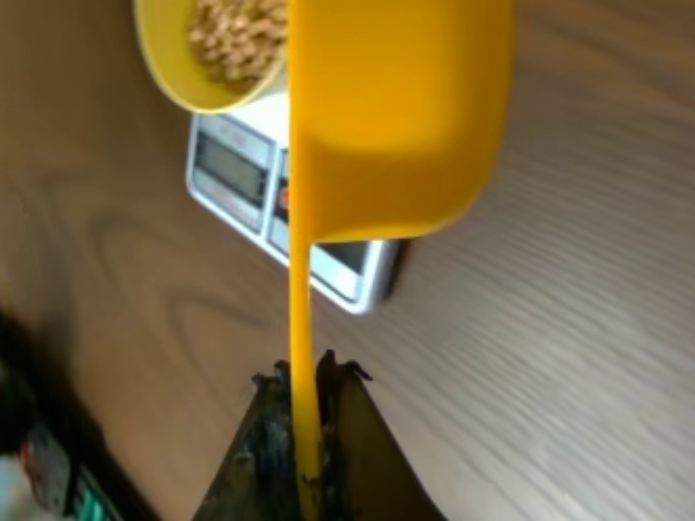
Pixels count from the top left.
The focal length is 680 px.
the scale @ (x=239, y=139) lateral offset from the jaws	Left: 3 cm.
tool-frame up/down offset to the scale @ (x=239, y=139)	Down: 6 cm.
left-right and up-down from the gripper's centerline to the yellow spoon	Right: 2 cm and up: 5 cm.
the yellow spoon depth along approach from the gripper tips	3 cm.
